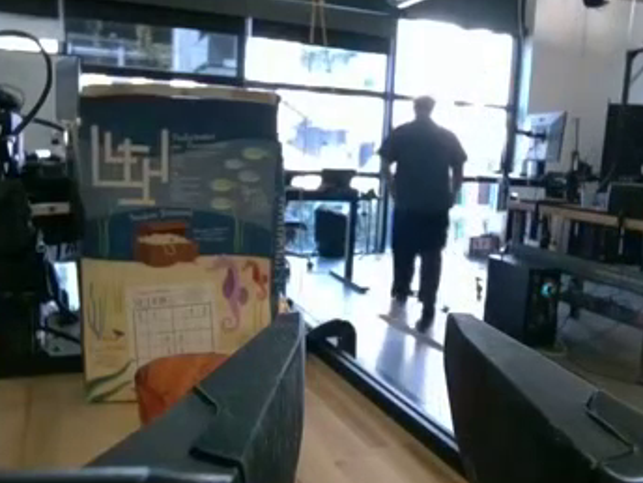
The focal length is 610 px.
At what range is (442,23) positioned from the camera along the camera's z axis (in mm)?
4530

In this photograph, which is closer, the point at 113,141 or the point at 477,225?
the point at 113,141

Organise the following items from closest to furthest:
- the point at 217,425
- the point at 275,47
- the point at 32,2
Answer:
the point at 217,425 → the point at 32,2 → the point at 275,47

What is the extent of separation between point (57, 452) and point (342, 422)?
267 millimetres

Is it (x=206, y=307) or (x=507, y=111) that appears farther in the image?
(x=507, y=111)

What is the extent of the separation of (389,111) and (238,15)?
125.3 cm

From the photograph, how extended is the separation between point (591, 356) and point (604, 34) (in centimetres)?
255.3

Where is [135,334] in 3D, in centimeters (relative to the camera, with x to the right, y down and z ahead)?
(-18.2, 9.1, 60.0)

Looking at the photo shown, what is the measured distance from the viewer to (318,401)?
0.660 metres

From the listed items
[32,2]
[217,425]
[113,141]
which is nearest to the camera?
[217,425]

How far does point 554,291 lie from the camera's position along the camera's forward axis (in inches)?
119.74

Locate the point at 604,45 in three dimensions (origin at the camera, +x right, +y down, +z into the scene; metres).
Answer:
(2.073, -1.427, 4.397)

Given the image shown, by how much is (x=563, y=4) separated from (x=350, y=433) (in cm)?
458.6

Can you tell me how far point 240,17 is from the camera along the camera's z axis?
407.4 cm

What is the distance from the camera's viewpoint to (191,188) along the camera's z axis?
0.575 metres

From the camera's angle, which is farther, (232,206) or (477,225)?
(477,225)

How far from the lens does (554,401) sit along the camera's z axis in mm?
71

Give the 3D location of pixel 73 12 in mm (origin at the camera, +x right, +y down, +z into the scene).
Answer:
(-1461, -1354, 3613)

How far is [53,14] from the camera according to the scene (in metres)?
3.515

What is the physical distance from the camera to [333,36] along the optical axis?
4328mm

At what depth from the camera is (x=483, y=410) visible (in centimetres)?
8.6

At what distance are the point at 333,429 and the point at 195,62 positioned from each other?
3.730 m

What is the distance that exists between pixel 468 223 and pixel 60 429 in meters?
3.954
